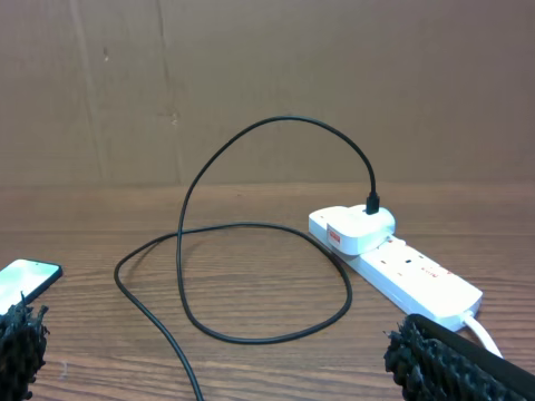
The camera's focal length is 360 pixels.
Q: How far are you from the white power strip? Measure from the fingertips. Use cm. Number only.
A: 29.7
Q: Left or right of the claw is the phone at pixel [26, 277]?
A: left
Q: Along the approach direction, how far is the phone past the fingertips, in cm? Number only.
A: 26.8
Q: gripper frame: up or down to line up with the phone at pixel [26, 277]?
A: down
